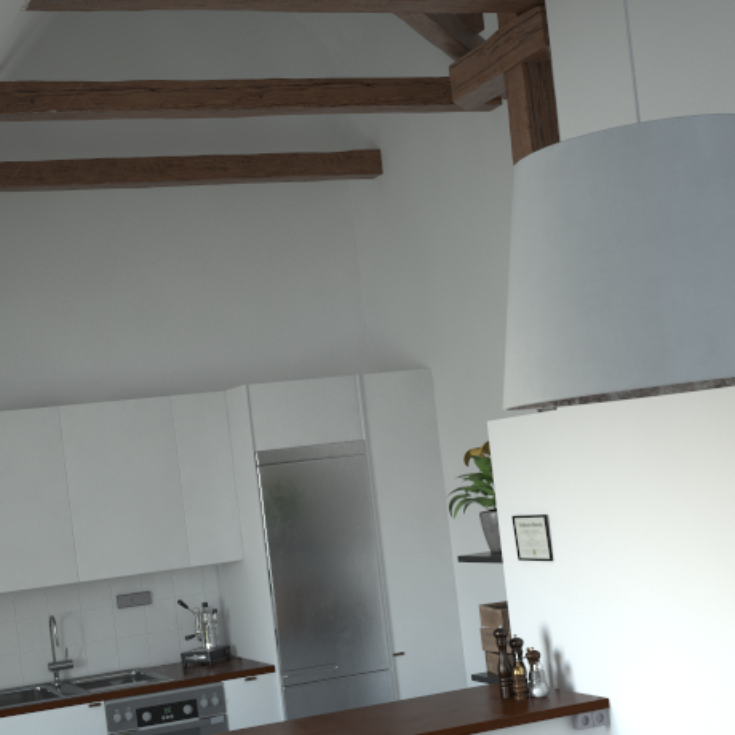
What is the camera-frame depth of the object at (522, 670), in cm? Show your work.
Opposite edges: (521, 640), (520, 700)
Physical span across the line of sight ≈ 23.1 cm
Apparent span = √((521 - 520)² + (700 - 640)²) = 60 px
Focal length ≈ 1420 px
Depth = focal length · physical span / apparent span = 1420 · 23.1 / 60 = 546.7 cm
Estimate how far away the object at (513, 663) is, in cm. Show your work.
Opposite edges: (506, 629), (515, 699)
Physical span across the line of sight ≈ 27.5 cm
Apparent span = √((515 - 506)² + (699 - 629)²) = 71 px
Depth = focal length · physical span / apparent span = 1420 · 27.5 / 71 = 550.0 cm
